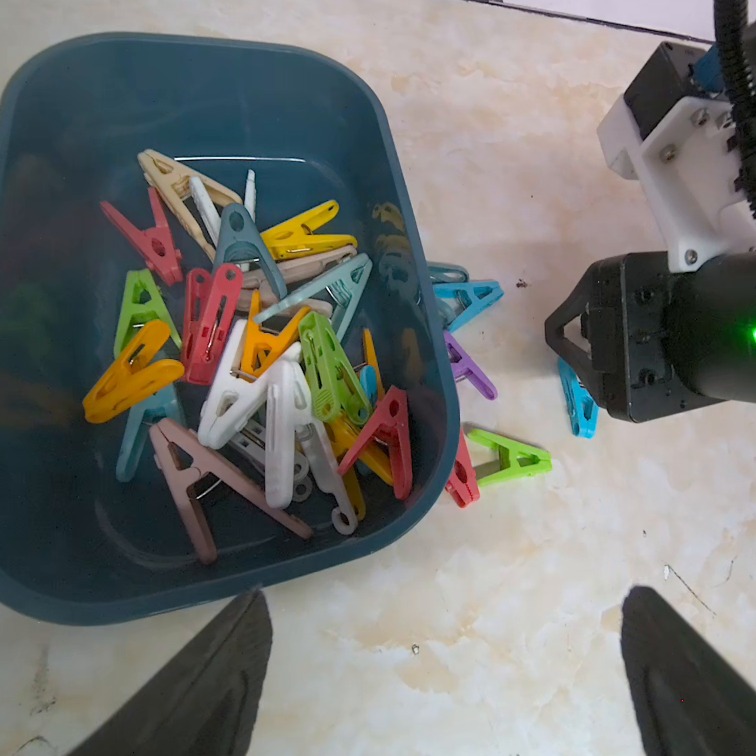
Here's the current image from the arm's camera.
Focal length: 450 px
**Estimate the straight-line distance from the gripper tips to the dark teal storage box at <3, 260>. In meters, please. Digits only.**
0.192

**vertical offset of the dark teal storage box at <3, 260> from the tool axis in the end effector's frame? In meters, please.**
up 0.048

